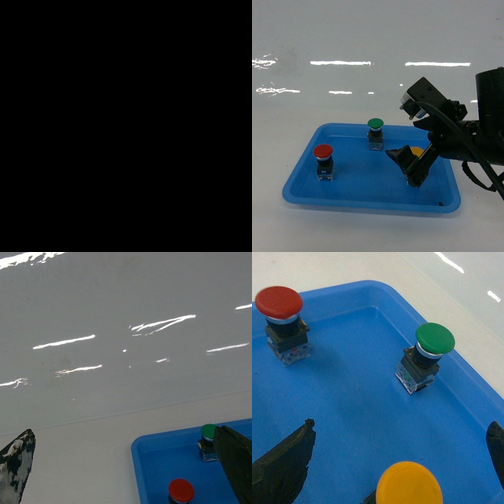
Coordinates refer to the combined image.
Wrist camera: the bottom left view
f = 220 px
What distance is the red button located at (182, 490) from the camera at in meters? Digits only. 0.331
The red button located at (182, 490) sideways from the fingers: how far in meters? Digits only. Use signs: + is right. 0.107
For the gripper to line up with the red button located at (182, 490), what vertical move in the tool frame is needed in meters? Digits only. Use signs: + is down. 0.239
